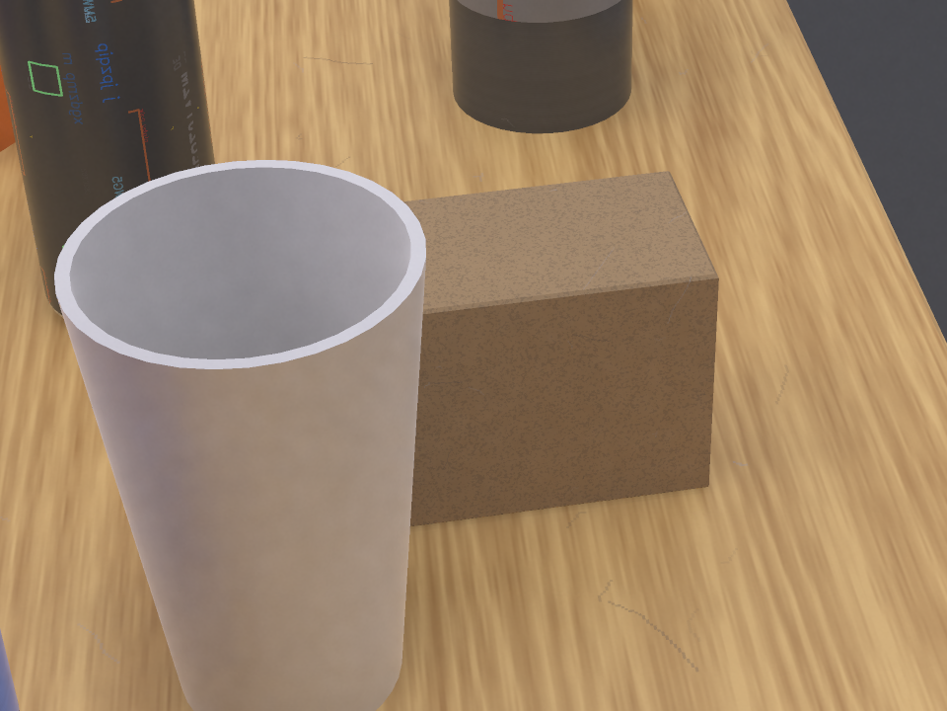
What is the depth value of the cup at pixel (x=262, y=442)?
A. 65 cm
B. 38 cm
B

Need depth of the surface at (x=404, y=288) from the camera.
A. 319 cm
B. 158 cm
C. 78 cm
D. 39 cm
D

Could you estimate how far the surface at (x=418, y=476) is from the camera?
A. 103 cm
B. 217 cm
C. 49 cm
C

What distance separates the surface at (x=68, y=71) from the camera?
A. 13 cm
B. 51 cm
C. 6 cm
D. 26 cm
B

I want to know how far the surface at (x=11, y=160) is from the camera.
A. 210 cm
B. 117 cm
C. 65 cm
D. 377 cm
C

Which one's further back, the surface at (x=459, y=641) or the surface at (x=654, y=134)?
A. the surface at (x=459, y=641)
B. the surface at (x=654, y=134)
B

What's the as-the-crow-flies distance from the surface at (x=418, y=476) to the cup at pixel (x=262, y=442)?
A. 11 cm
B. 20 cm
A

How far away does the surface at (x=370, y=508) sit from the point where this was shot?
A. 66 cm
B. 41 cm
B

